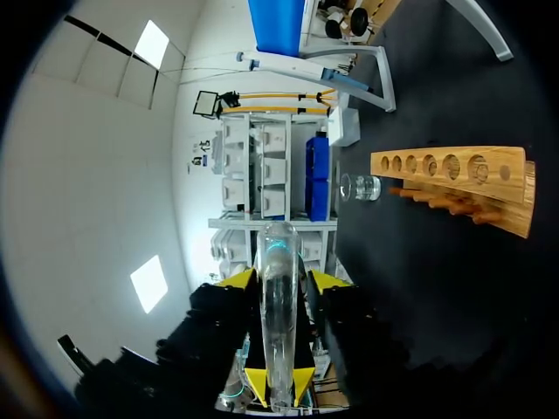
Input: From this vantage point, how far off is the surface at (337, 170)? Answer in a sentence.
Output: That's 2.11 metres.
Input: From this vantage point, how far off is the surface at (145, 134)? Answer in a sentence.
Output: That's 1.66 metres.
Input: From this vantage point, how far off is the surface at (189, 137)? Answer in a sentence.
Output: That's 2.26 metres.
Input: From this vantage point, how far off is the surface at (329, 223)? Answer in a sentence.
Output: That's 1.91 metres.
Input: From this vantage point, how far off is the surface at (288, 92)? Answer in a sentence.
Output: That's 2.12 metres.
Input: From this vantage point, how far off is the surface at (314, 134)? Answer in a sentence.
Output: That's 2.24 metres.
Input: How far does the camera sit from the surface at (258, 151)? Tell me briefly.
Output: Roughly 1.74 metres.
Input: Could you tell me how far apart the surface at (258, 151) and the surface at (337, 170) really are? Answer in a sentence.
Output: It's about 0.97 metres.
